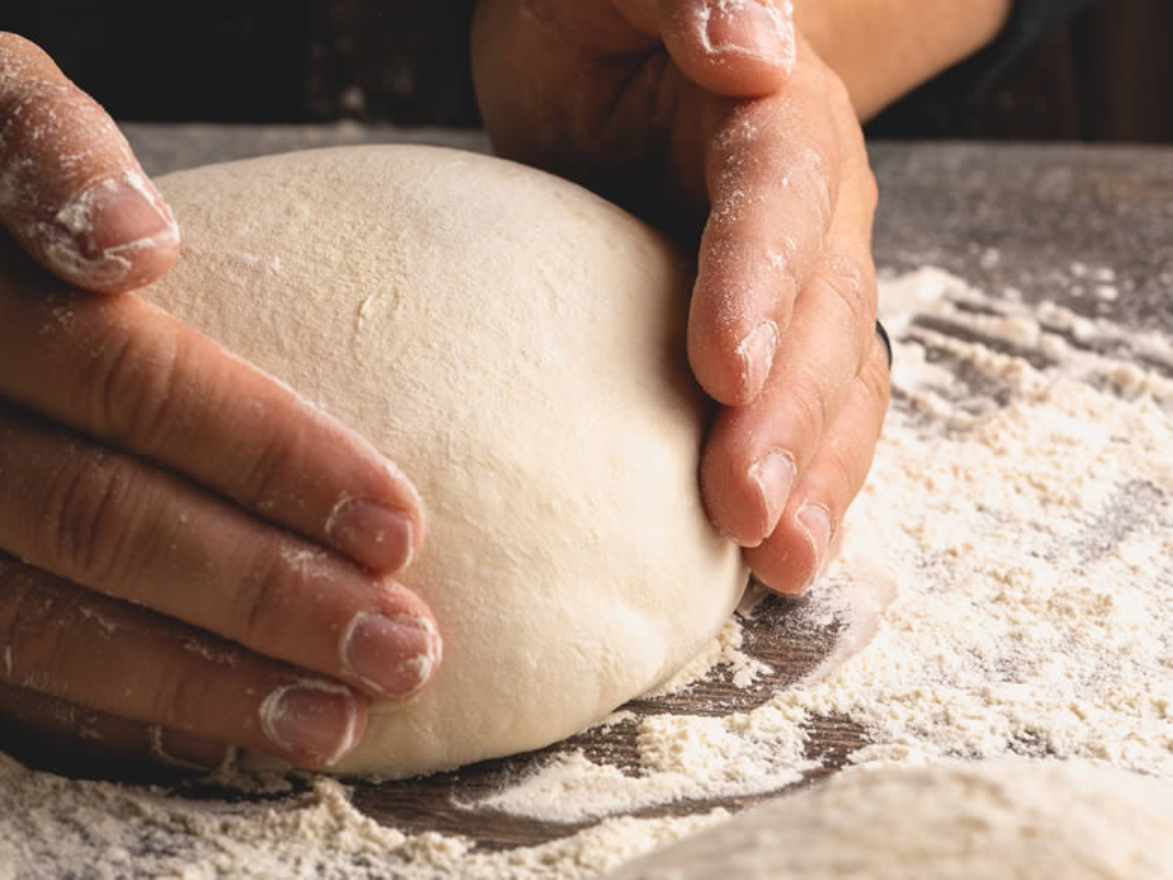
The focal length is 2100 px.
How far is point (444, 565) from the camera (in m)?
0.448
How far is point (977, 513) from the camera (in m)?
0.565
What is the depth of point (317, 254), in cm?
48.8
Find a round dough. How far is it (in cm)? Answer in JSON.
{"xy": [482, 414], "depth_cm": 46.1}
